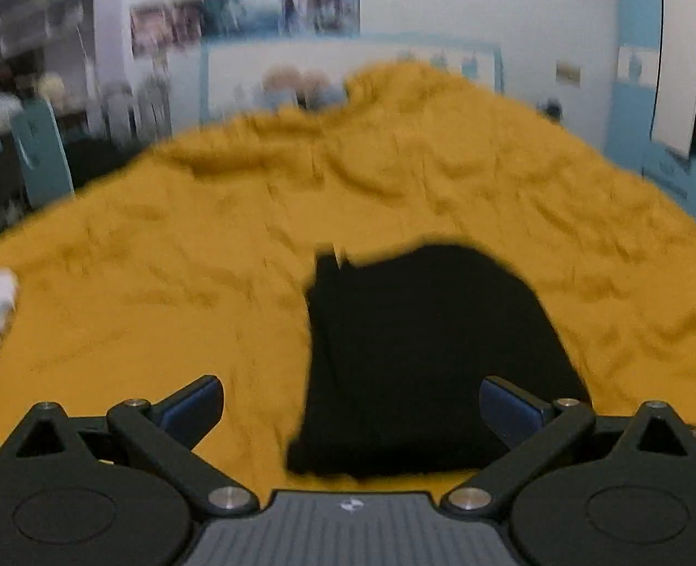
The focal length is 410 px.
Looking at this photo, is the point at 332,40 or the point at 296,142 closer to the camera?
the point at 296,142

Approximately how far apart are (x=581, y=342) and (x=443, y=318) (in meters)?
0.175

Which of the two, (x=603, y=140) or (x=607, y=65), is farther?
(x=603, y=140)

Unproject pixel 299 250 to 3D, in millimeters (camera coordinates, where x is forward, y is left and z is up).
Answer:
(631, 76, 50)

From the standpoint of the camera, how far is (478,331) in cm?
36.2

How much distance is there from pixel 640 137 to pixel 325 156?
6.361ft

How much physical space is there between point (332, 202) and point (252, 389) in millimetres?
548

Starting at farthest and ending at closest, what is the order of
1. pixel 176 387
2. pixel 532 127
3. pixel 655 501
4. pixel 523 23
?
1. pixel 523 23
2. pixel 532 127
3. pixel 176 387
4. pixel 655 501

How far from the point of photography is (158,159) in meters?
1.012

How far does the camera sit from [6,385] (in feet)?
0.992

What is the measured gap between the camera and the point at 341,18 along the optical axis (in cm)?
178.8

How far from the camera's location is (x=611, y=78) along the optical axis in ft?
6.180

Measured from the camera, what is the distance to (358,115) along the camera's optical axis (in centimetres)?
126.6

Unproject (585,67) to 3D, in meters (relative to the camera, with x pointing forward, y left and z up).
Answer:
(1.864, -1.394, 1.268)

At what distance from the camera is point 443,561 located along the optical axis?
0.151ft

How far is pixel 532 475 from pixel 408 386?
236 mm

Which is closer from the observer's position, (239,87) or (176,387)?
(176,387)

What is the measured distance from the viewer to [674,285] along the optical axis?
42.4cm

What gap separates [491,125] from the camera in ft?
3.151

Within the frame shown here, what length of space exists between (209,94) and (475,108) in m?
1.478

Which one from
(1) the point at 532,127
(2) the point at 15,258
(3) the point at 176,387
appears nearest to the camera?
(3) the point at 176,387

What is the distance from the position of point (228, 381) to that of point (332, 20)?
202.9 cm

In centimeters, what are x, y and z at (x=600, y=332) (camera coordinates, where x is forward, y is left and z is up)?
(40.3, -29.0, -5.7)
